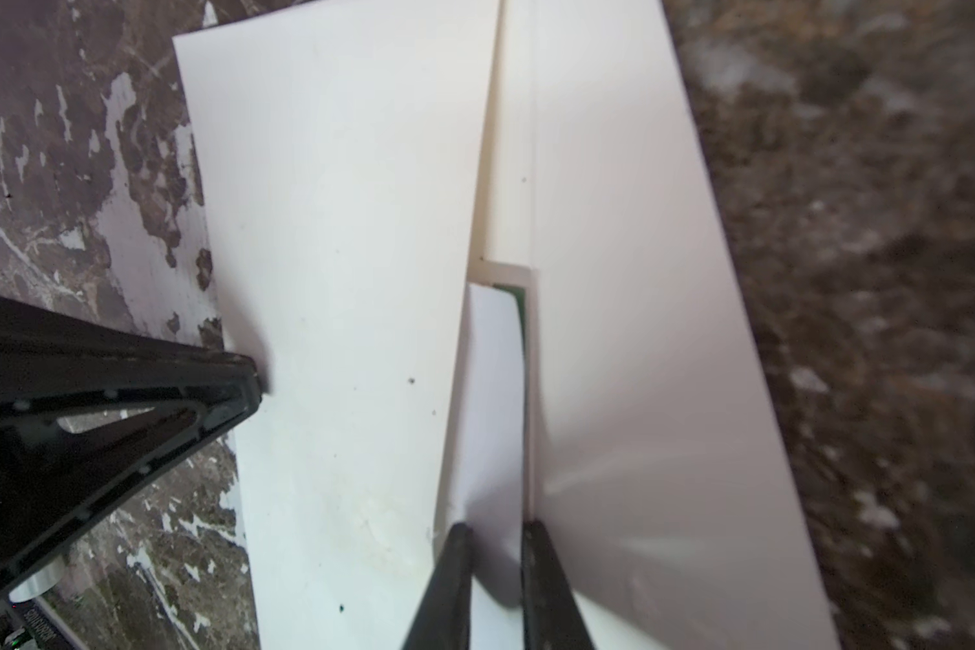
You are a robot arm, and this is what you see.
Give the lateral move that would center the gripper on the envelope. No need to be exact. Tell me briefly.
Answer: Should be 1 centimeter left.
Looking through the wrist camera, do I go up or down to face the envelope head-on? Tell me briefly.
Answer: The gripper should go up.
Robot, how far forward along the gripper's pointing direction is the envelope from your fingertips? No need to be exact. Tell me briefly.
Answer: About 3 centimeters, forward only.
